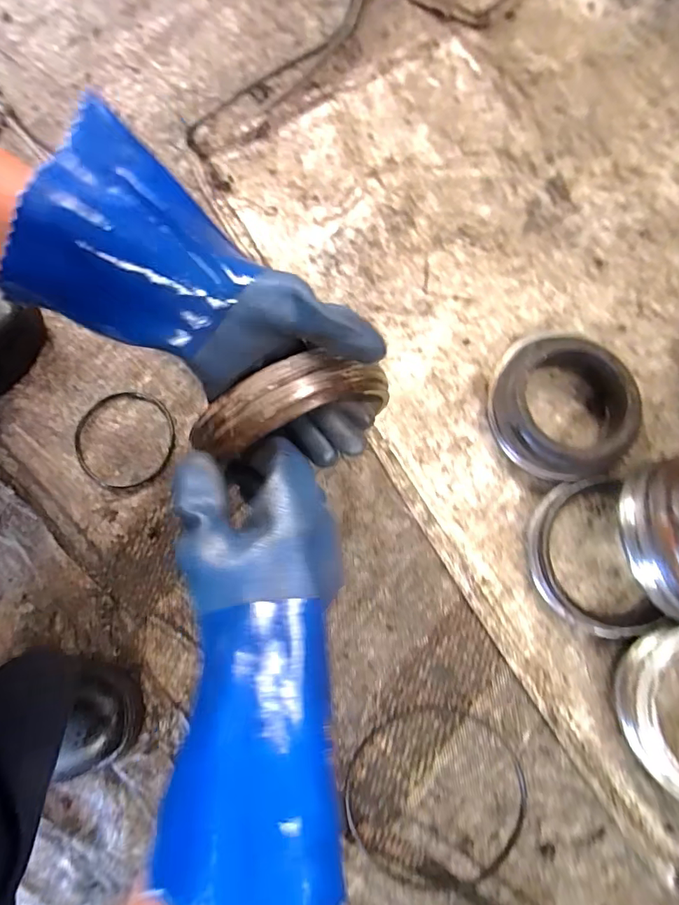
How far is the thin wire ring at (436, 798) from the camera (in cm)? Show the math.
Opposite edges: (436, 705), (436, 890)
Real size ≈ 18.0 cm
Size in pixels = 890 - 705 = 185 px
Focal length ≈ 470 px
Depth = focal length × real size / size in pixels = 470 × 18.0 / 185 = 45.7 cm
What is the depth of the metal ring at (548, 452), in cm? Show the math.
Opposite edges: (486, 408), (642, 408)
Real size ≈ 16.7 cm
Size in pixels = 642 - 486 = 156 px
Depth = focal length × real size / size in pixels = 470 × 16.7 / 156 = 50.3 cm
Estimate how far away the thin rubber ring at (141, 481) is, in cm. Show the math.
Opposite edges: (73, 442), (176, 442)
Real size ≈ 11.6 cm
Size in pixels = 176 - 73 = 103 px
Depth = focal length × real size / size in pixels = 470 × 11.6 / 103 = 52.9 cm
